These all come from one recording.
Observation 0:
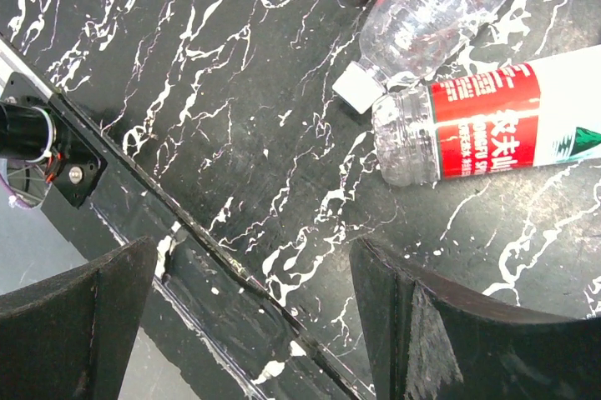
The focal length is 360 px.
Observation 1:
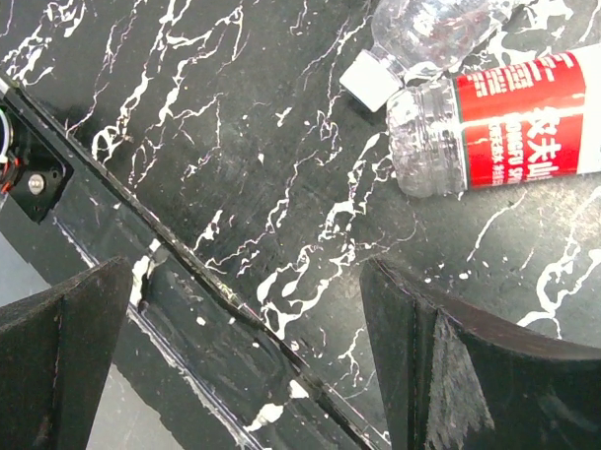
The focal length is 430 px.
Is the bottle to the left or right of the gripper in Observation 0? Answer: right
